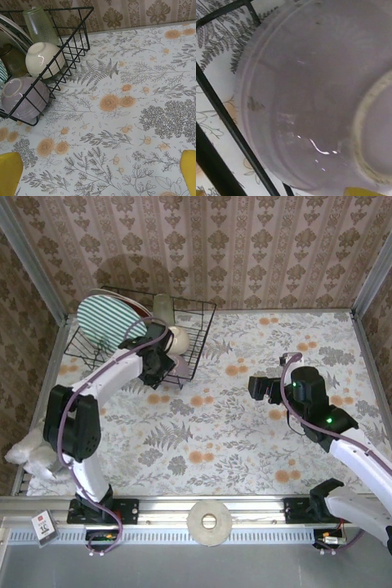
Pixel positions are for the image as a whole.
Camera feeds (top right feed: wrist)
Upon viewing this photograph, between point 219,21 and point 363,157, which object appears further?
point 219,21

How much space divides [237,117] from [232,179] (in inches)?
4.39

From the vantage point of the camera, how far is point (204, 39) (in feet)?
0.528

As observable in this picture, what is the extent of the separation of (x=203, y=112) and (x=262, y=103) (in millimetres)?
66

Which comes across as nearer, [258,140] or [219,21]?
[258,140]

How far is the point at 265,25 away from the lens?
139 millimetres

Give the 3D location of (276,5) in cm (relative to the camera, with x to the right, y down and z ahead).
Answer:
(-1.1, -5.8, 17.3)

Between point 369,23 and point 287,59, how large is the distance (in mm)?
36

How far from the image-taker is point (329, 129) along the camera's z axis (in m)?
0.109

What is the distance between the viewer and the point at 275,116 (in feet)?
0.382

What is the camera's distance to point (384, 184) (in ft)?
0.388

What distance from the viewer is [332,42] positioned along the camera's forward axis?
0.113 m

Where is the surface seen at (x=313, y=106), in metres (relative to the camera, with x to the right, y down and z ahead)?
(0.007, 0.003, 0.110)

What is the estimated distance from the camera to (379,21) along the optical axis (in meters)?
0.118

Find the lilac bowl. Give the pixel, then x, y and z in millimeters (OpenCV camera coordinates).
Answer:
[337,85], at (16, -5, 108)

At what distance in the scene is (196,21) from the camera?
0.154 m

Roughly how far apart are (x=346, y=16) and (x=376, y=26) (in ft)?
0.042

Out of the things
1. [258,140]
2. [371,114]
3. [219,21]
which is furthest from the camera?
[219,21]
